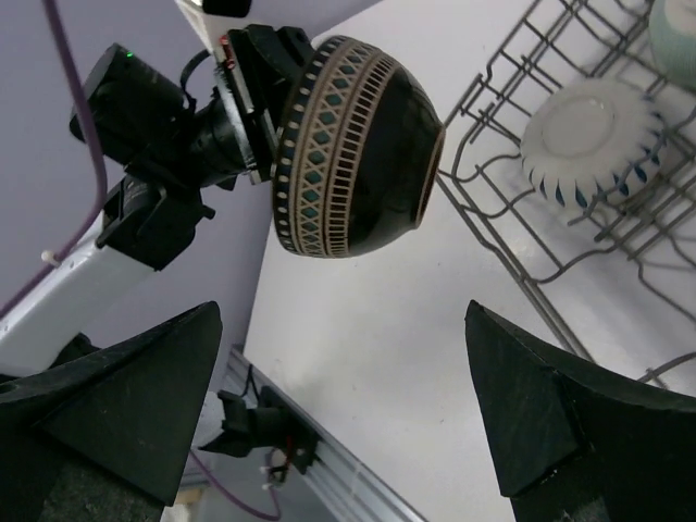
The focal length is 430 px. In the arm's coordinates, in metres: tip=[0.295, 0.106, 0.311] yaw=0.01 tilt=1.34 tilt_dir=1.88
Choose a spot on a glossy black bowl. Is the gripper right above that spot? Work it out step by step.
Glossy black bowl: at (361, 138)
Going straight down, the gripper lands at: (664, 358)
Error right in the picture ≈ 0.002 m
Error up in the picture ≈ 0.072 m
Picture right, in the arm's axes = (cos(yaw), sin(yaw)) = (cos(0.01), sin(0.01)) = (1.000, 0.010)
Picture up, in the arm's axes = (-sin(yaw), cos(yaw)) = (-0.010, 1.000)
Move = error right × picture right + error up × picture up = 0.002 × (1.000, 0.010) + 0.072 × (-0.010, 1.000) = (0.001, 0.072) m
Goal = tip + move = (0.295, 0.106) + (0.001, 0.072) = (0.296, 0.178) m
Length of the move = √(0.001² + 0.072²) = 0.072 m
Lined up (within 0.02 m)? 0.072 ≥ 0.02, so no
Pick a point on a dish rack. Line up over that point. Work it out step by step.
Dish rack: at (496, 109)
Going straight down, the gripper lands at: (664, 358)
Error right in the picture ≈ -0.073 m
Error up in the picture ≈ 0.237 m
Picture right, in the arm's axes = (cos(yaw), sin(yaw)) = (cos(0.01), sin(0.01)) = (1.000, 0.010)
Picture up, in the arm's axes = (-sin(yaw), cos(yaw)) = (-0.010, 1.000)
Move = error right × picture right + error up × picture up = -0.073 × (1.000, 0.010) + 0.237 × (-0.010, 1.000) = (-0.075, 0.236) m
Goal = tip + move = (0.295, 0.106) + (-0.075, 0.236) = (0.220, 0.342) m
Length of the move = √((-0.075)² + 0.236²) = 0.248 m
Already lined up (within 0.02 m)? 0.248 ≥ 0.02, so no
